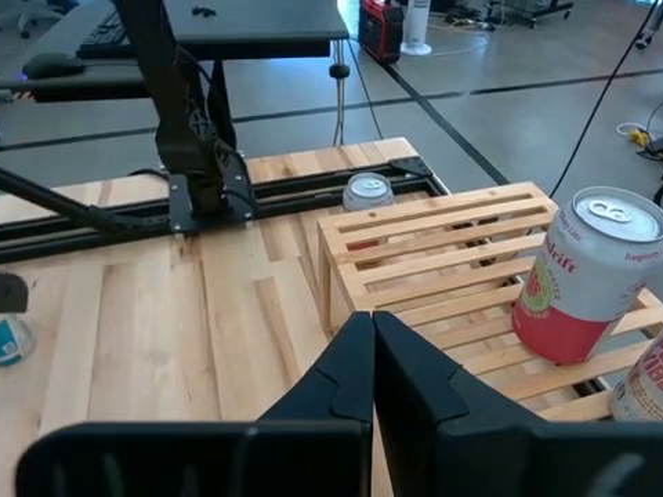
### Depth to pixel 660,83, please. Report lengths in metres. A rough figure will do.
3.40 m

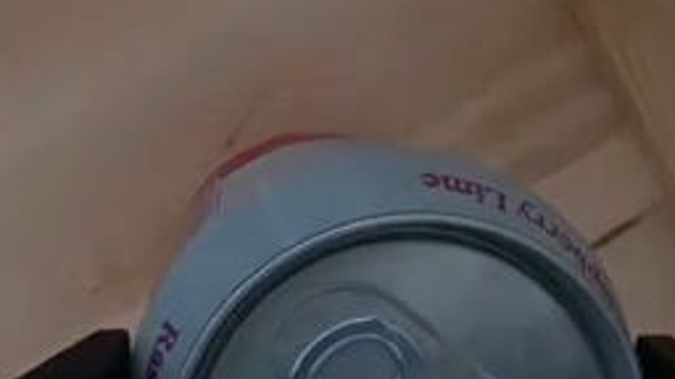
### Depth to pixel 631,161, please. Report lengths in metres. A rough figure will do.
0.21 m

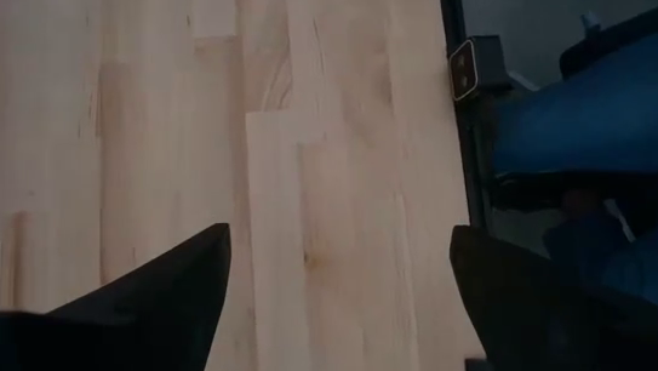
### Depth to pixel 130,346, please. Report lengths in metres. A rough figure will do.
0.06 m

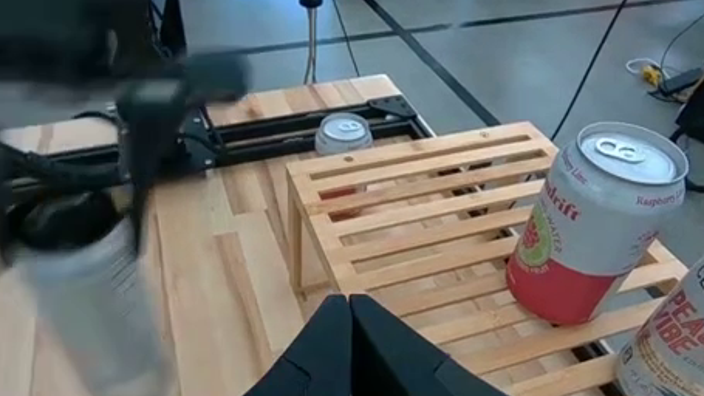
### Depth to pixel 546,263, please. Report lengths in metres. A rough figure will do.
0.31 m

